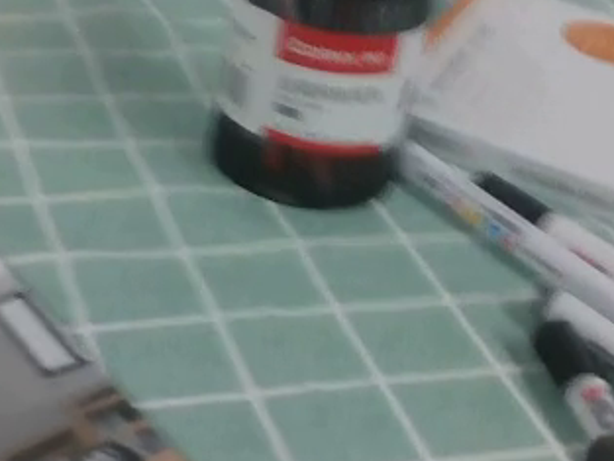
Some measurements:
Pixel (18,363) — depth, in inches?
Its depth is about 15.8 inches.
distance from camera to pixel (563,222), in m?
Close to 0.518 meters.
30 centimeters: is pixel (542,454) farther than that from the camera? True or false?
true
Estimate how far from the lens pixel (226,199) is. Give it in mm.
Roughly 522 millimeters from the viewpoint.
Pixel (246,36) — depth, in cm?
Around 50.5 centimeters.
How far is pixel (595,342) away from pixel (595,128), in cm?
17.9 centimeters
